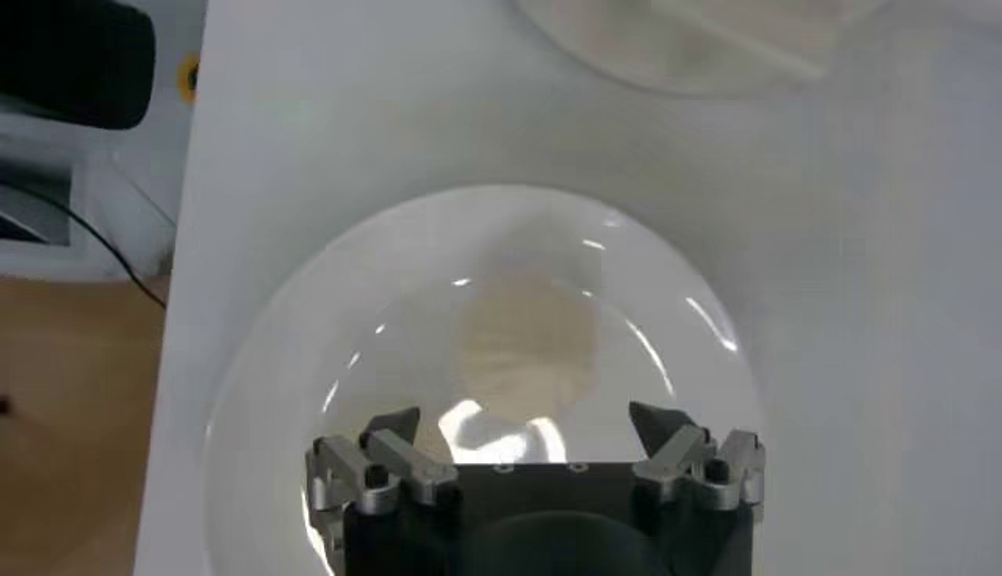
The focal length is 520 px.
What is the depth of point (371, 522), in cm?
14.1
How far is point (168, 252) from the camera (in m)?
0.77
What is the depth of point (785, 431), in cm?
34.4
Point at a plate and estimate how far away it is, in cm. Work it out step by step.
Position in the image: (498, 309)
Opposite edges: (206, 441), (700, 278)
Apparent size = √((700 − 206)² + (441 − 278)²) = 520 px
Real size ≈ 27.9 cm
Distance from the camera = focal length × real size / apparent size = 520 × 27.9 / 520 = 27.9 cm
